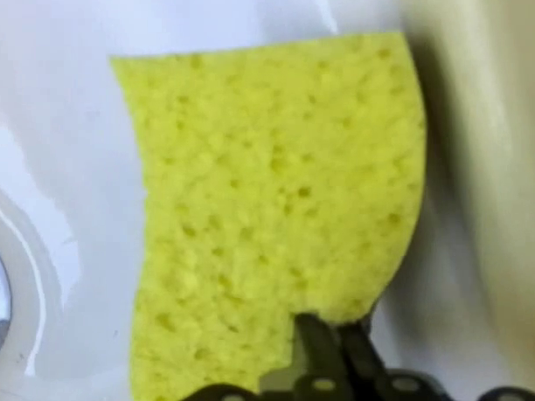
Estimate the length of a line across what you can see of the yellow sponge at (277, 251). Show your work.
Real span ~ 8.8 cm
Opposite edges: (266, 46), (284, 366)
Span in the image = sqrt((284 - 266)**2 + (366 - 46)**2) = 321 px
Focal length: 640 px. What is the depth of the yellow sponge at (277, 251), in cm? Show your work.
Depth = focal length * real span / span in the image = 640 * 8.8 / 321 = 17.5 cm
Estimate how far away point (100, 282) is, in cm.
34.0
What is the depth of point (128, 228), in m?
0.332
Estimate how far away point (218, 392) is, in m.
0.121
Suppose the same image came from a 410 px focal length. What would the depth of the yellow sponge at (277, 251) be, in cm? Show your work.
Depth = focal length * real span / span in the image = 410 * 8.8 / 321 = 11.2 cm
